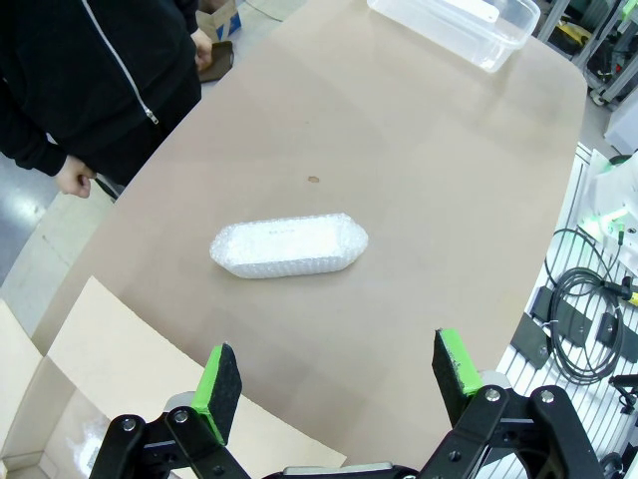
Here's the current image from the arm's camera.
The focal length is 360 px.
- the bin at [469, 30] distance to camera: 49.3 cm
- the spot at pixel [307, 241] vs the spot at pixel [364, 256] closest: the spot at pixel [307, 241]
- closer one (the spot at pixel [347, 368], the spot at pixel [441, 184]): the spot at pixel [347, 368]
